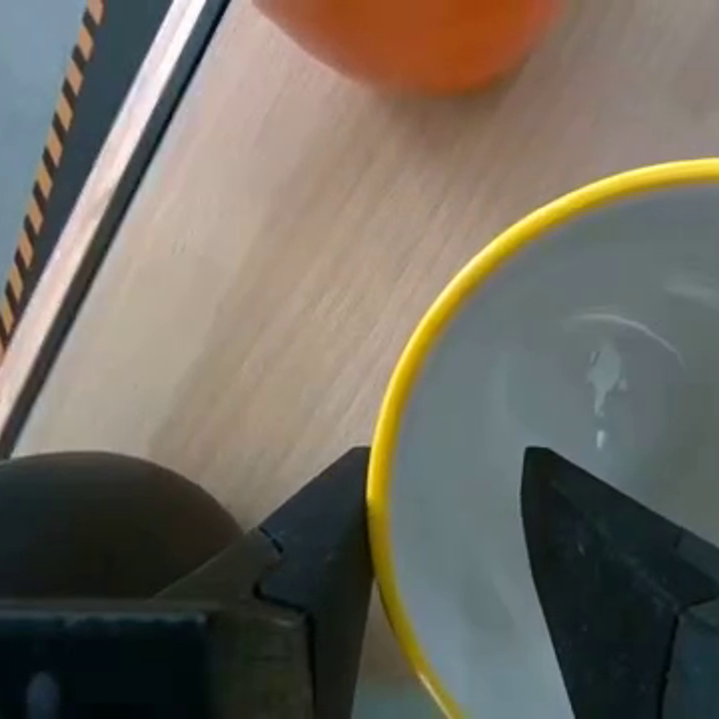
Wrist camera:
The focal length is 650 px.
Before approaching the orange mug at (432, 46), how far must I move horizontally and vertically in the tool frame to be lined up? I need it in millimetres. left by 4 mm, then up by 71 mm
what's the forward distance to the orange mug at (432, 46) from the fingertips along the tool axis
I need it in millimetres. about 49 mm
